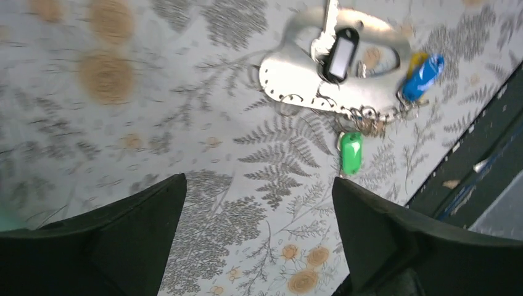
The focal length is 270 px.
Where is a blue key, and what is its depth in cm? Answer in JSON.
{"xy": [427, 72], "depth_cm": 24.1}
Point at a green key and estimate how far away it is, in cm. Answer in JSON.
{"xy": [351, 140], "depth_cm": 25.9}
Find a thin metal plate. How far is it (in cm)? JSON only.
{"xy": [291, 81], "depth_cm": 22.7}
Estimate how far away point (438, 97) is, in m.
0.271
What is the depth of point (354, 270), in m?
0.117
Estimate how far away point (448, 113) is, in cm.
28.1
